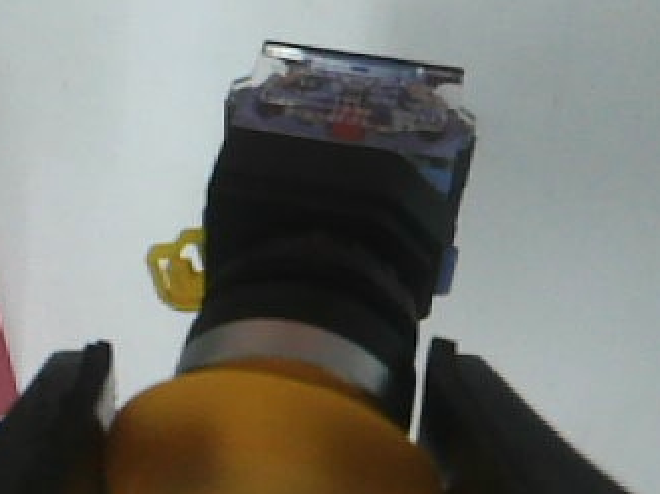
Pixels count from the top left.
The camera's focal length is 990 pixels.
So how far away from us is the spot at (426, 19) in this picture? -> approximately 27.0cm
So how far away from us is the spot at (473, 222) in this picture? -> approximately 27.1cm
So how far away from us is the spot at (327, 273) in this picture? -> approximately 12.0cm
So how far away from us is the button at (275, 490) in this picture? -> approximately 10.2cm
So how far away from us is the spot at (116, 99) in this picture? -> approximately 29.4cm
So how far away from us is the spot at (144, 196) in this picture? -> approximately 29.4cm
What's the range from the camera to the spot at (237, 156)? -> approximately 12.7cm
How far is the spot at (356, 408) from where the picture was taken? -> approximately 10.1cm
